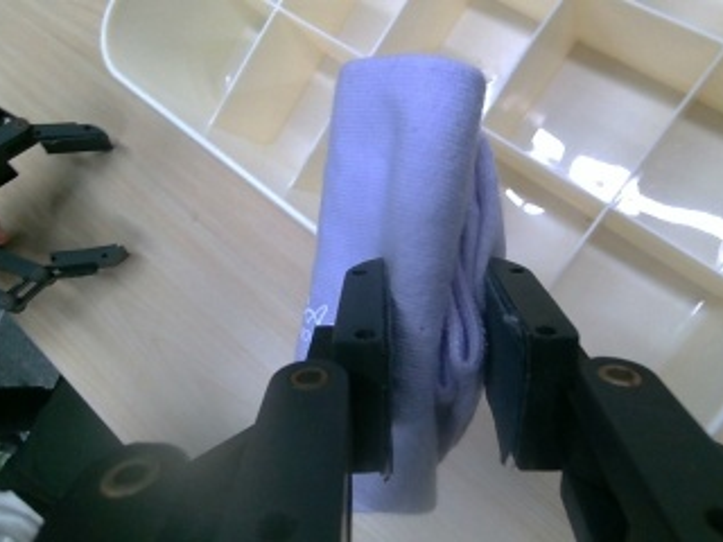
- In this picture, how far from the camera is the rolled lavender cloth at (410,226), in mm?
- 86 mm
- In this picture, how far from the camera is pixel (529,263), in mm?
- 222 mm
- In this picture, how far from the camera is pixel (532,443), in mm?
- 76 mm
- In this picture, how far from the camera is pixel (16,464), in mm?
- 464 mm
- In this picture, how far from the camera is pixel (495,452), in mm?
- 227 mm
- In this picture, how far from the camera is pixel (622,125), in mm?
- 207 mm
